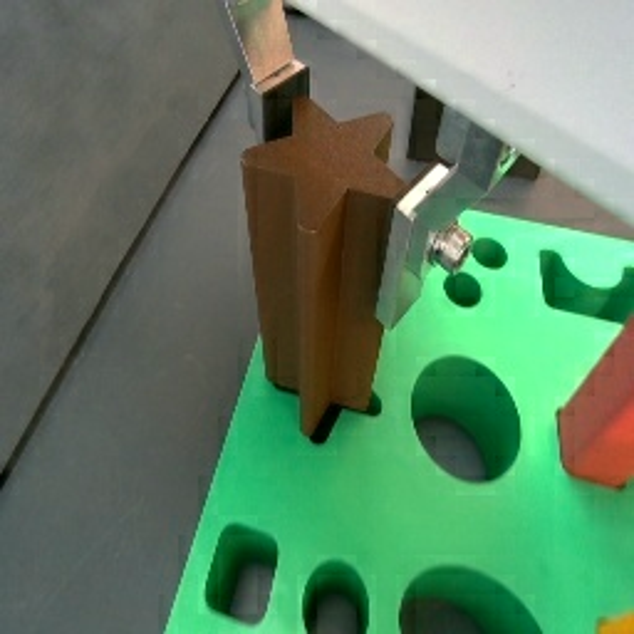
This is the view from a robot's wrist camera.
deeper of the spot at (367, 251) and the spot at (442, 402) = spot at (442, 402)
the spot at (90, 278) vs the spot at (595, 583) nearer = spot at (595, 583)
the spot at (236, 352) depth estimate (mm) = 272
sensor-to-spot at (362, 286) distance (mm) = 146
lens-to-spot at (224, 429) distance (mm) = 245
